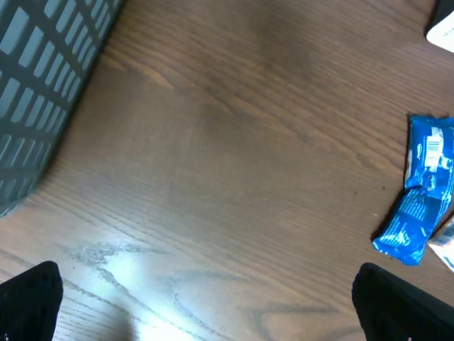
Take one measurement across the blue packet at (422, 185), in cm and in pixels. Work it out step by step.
Physical size ≈ 18.8 cm
Endpoints: (400, 260), (443, 118)
Size in the image = √((443 - 400)² + (260 - 118)²) = 148 px
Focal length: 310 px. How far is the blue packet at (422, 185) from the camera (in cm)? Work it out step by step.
Distance = focal length · physical size / size in the image = 310 · 18.8 / 148 = 39.4 cm
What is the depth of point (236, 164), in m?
0.372
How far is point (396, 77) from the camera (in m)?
0.393
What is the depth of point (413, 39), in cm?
39.7
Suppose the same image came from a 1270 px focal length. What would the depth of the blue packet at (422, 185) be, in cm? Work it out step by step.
Distance = focal length · physical size / size in the image = 1270 · 18.8 / 148 = 161.3 cm
